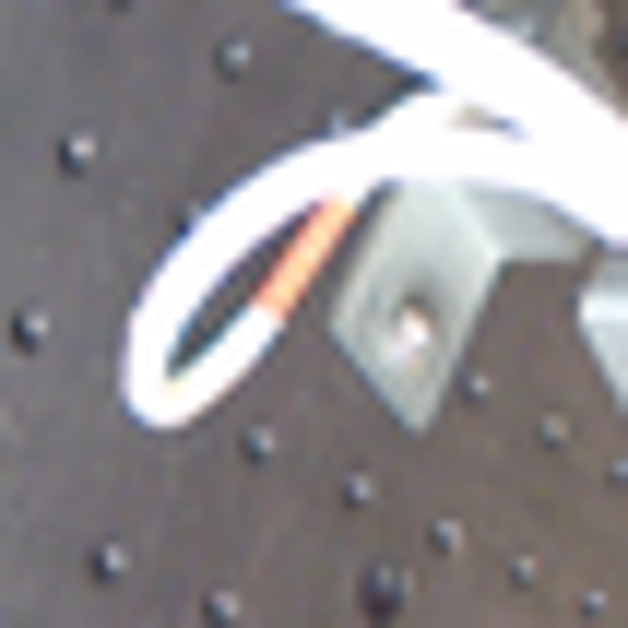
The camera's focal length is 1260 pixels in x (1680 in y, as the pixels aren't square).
(1) Please tell me the depth of point (53, 385) as seen from the camera. Round it. Write numbers in words.
Solution: twenty-two centimetres
(2) Point (325, 88) is how far from the camera? Round it. Write numbers in words.
Solution: twenty-five centimetres
(3) How far away does point (219, 112) sit from the point where this was shot? Round it. Write numbers in words.
Solution: twenty-four centimetres
(4) Find the depth of point (373, 361). Round it. Write numbers in words.
Solution: twenty-five centimetres
(5) what is distance of point (242, 159) to the camera
Round it. Write numbers in words.
Solution: twenty-four centimetres
(6) Depth to point (254, 539), please. Round it. Write numbers in words.
Solution: twenty-four centimetres
(7) What's the camera's distance to point (361, 254)? Round it. Write numbers in words.
Solution: twenty-five centimetres
